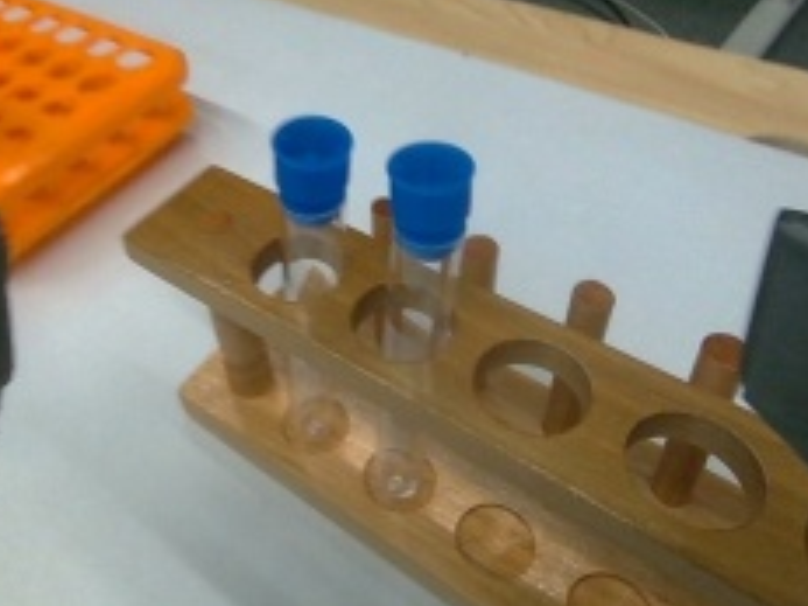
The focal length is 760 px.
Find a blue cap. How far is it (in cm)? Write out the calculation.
Pixel: (309, 138)
Endpoints: (313, 117), (313, 222)
Apparent span = 222 - 117 = 105 px
Actual span: about 2.1 cm
Depth = focal length * actual span / apparent span = 760 * 2.1 / 105 = 15.2 cm
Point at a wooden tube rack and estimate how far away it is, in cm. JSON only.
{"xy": [547, 534], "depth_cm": 19.6}
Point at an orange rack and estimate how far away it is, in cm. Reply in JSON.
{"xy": [64, 85], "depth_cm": 32.7}
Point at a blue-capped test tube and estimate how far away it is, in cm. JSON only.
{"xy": [428, 169], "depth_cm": 14.3}
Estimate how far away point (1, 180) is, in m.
0.28
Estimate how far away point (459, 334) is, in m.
0.16
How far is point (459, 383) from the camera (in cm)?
15.2
